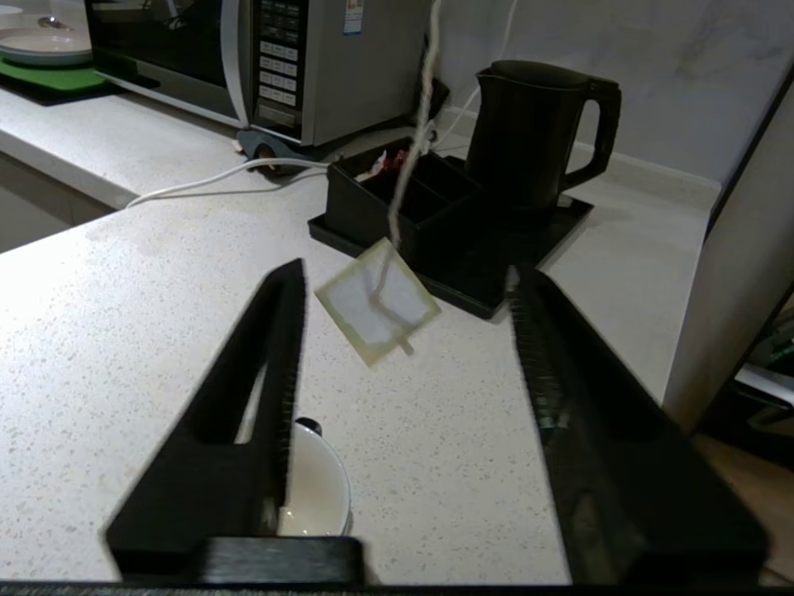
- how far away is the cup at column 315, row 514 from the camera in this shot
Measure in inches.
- Roughly 9.6 in from the viewpoint.
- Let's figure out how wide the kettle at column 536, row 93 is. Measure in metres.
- Best guess: 0.178 m.
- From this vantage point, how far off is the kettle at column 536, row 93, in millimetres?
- I'd say 599 mm.
